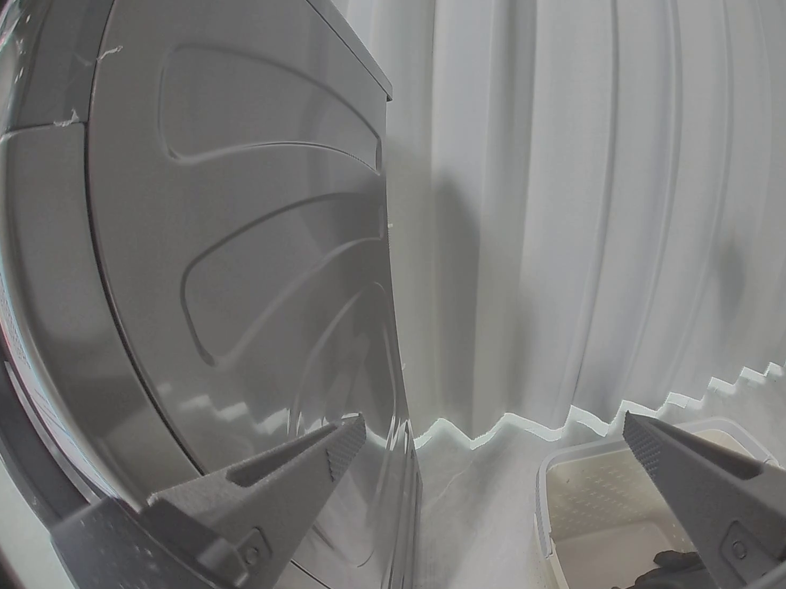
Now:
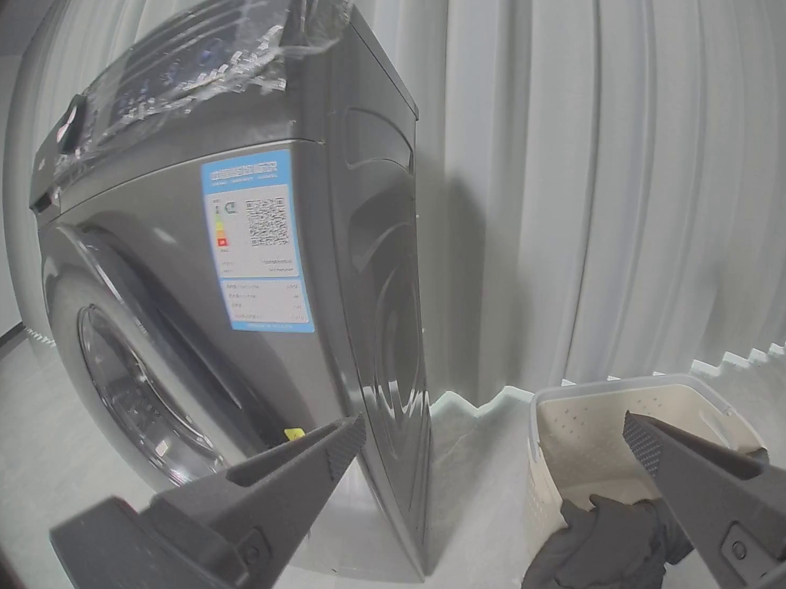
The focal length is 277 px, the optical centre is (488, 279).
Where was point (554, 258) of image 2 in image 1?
[564, 272]
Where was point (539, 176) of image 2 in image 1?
[545, 173]
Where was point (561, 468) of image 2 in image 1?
[571, 522]
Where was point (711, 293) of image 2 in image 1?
[734, 307]
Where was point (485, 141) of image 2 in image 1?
[479, 131]
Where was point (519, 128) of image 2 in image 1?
[521, 115]
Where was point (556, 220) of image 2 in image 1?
[566, 227]
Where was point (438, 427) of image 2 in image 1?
[427, 464]
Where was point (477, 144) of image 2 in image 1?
[469, 134]
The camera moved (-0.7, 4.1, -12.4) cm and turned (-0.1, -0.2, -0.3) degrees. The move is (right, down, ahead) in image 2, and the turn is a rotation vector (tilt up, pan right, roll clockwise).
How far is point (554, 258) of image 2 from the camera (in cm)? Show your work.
Match in image 1: (564, 272)
Lens distortion: small
With the camera's turn undone = (564, 272) rotated by (0.1, 0.2, 0.3) degrees = (565, 272)
Shift in y = 272 − 258 = 14 px
Pixels from centre = 272 − 279 = -7 px
Depth = (focal length × move down − pixels from centre × move ahead) ÷ shift = (277 × 4.1 − (-7) × (-12.4)) ÷ 14 = (1135.7 − 86.8) ÷ 14 = 1048.9 ÷ 14 = 74.9 cm
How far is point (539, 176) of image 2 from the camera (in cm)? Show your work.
Match in image 1: (545, 173)
Lens distortion: small
With the camera's turn undone = (545, 173) rotated by (0.1, 0.2, 0.3) degrees = (547, 173)
Shift in x = 547 − 539 = 8 px, too small to triangulate
Depth ≈ 70.4 cm
